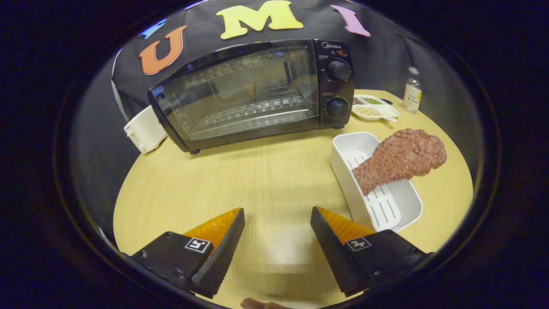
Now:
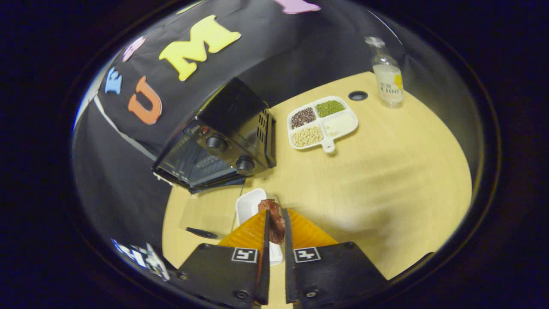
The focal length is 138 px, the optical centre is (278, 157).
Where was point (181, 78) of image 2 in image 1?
[223, 36]
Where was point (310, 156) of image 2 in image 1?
[374, 125]
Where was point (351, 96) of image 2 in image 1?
[381, 100]
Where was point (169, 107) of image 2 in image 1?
[186, 59]
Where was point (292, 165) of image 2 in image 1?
[362, 129]
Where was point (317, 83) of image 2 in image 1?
hidden
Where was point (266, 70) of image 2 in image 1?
hidden
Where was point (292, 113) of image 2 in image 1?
hidden
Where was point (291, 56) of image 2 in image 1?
hidden
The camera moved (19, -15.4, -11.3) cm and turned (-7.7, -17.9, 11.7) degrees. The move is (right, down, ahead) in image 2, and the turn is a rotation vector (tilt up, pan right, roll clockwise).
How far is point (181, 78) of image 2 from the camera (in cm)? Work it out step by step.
In image 1: (223, 36)
Lens distortion: too large to triangulate
Depth by eye ≈ 39.0 cm
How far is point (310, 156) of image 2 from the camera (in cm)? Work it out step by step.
In image 1: (374, 125)
Lens distortion: too large to triangulate
Depth by eye ≈ 26.7 cm
